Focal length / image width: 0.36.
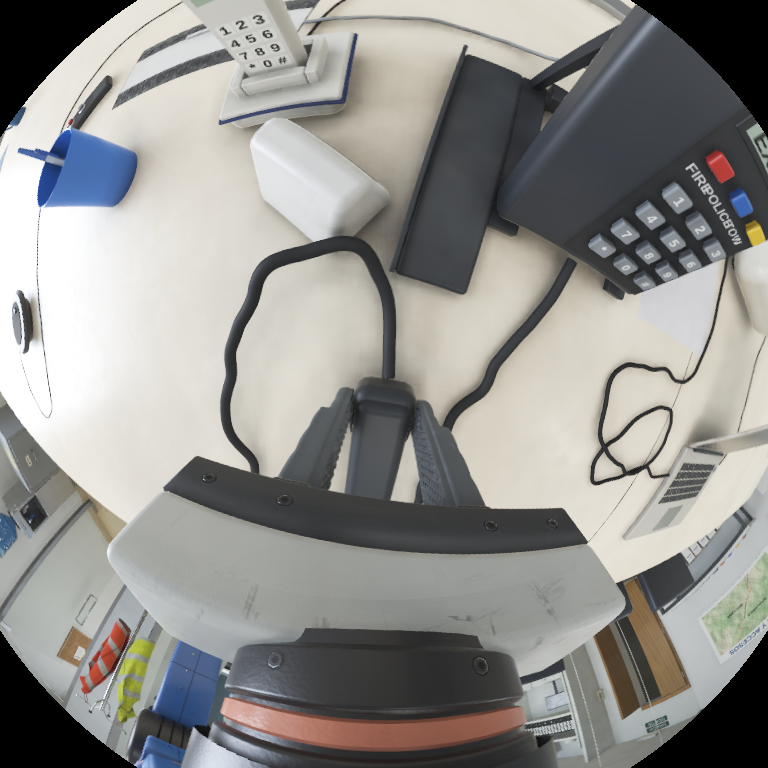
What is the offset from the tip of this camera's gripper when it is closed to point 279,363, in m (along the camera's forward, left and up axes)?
(0.013, 0.087, 0.036)

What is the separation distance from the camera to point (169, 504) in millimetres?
49

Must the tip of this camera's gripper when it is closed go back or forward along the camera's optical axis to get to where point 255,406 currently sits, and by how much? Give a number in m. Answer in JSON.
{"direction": "forward", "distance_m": 0.028}

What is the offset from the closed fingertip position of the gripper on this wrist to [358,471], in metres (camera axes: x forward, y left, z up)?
(-0.009, 0.018, -0.047)

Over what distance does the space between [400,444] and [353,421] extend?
3.7 cm

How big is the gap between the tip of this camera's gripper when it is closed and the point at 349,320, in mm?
72

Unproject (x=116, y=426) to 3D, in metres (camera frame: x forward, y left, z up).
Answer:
(0.256, 0.381, -0.061)

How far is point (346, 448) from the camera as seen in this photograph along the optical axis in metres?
0.249

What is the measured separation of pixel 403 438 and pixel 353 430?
0.116 feet

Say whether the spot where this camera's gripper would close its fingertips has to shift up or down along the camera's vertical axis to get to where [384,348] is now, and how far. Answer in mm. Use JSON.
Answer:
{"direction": "up", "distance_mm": 44}

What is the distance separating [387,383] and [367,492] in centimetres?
8.8

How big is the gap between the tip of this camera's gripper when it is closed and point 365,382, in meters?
0.027

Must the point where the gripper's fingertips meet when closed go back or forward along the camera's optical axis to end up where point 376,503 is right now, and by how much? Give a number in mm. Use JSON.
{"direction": "back", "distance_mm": 135}

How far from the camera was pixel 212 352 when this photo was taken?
0.713 ft

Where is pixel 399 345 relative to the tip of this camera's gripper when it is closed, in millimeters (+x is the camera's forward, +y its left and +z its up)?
(6, -13, 49)

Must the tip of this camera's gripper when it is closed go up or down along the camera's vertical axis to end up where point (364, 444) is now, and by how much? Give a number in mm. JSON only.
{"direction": "down", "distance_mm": 24}

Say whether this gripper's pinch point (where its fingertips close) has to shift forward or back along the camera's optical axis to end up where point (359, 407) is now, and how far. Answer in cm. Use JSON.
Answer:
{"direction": "back", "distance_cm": 2.5}

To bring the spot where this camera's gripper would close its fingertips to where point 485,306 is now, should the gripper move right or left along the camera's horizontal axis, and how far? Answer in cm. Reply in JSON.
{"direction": "right", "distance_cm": 8.1}

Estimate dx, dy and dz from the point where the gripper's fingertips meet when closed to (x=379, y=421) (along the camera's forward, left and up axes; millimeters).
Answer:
(-26, 2, -6)

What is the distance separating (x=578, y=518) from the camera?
29.5 centimetres
